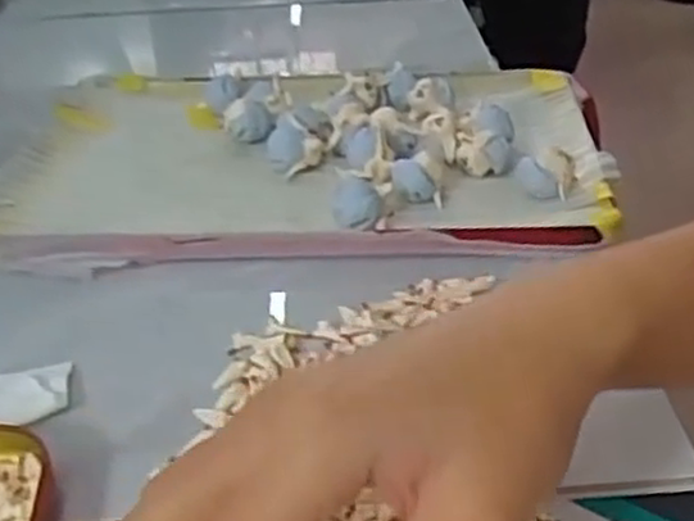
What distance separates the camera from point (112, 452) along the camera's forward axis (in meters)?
0.312

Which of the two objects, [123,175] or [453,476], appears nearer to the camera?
[453,476]

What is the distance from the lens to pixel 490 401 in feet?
0.715

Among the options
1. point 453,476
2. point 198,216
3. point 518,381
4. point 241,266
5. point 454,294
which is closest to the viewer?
point 453,476

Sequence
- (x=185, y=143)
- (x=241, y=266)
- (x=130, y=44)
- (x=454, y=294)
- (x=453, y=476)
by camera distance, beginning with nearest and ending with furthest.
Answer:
1. (x=453, y=476)
2. (x=454, y=294)
3. (x=241, y=266)
4. (x=185, y=143)
5. (x=130, y=44)

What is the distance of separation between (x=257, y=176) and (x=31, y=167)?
0.120 meters

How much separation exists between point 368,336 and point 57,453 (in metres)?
0.119

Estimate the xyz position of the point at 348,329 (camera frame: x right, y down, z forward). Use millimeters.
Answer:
(1, 27, 359)

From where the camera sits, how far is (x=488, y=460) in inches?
8.20

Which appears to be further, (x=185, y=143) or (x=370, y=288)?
(x=185, y=143)

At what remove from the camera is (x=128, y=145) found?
0.521 m

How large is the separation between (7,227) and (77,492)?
0.172 meters

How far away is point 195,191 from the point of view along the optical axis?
0.479 m

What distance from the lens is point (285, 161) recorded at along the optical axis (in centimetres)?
47.7

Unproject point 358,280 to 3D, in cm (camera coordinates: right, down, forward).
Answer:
(0.5, 0.9, 41.5)

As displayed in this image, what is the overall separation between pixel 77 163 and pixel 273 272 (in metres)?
0.152

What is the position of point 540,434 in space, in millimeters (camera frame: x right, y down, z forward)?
(47, 42, 221)

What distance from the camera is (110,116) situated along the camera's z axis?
55.0cm

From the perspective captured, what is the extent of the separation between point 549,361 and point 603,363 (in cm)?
1.5

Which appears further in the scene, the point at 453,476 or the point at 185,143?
the point at 185,143

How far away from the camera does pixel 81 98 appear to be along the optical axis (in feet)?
1.858

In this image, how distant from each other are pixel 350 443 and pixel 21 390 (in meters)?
0.183

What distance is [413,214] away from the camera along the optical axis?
44.3cm
